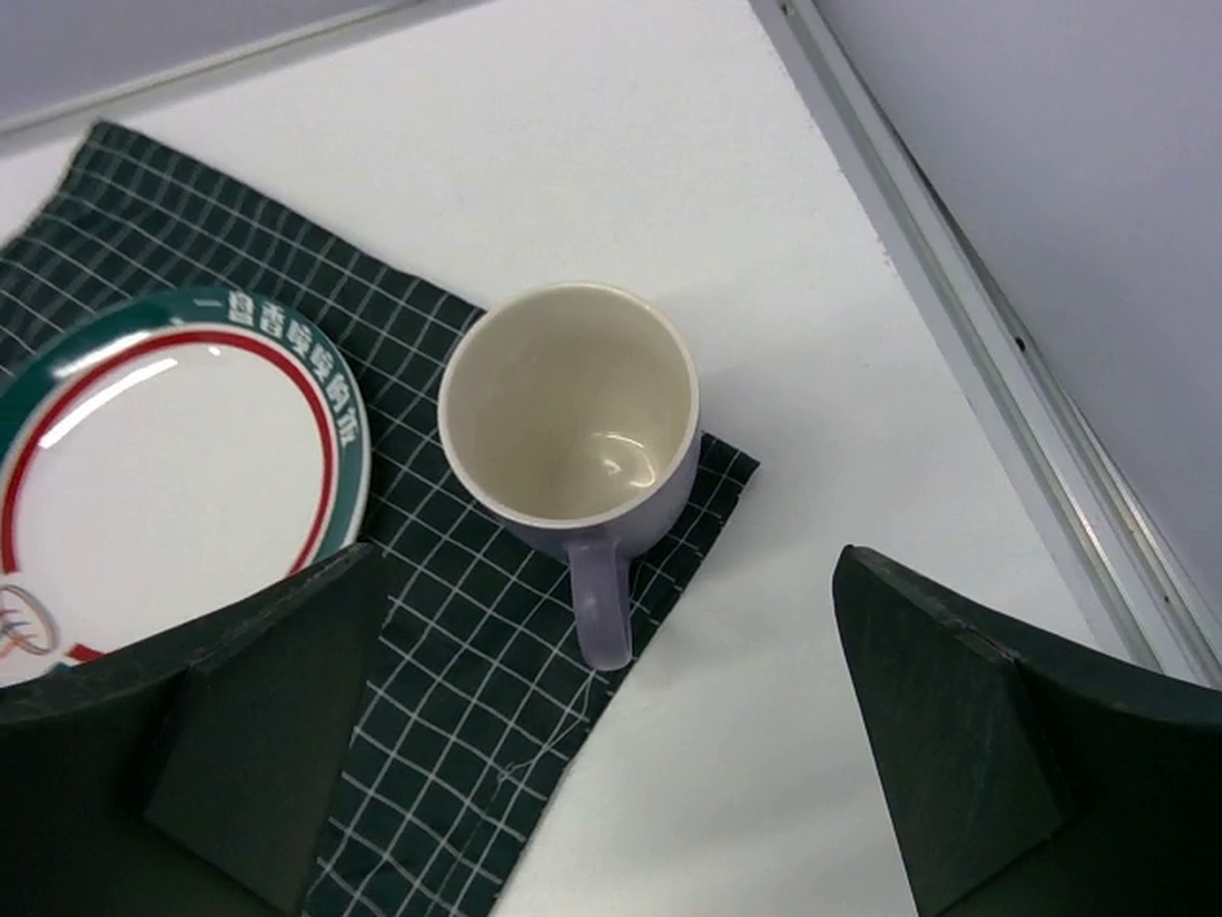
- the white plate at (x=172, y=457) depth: 34 cm
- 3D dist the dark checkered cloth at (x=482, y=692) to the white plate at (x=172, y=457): 18 cm
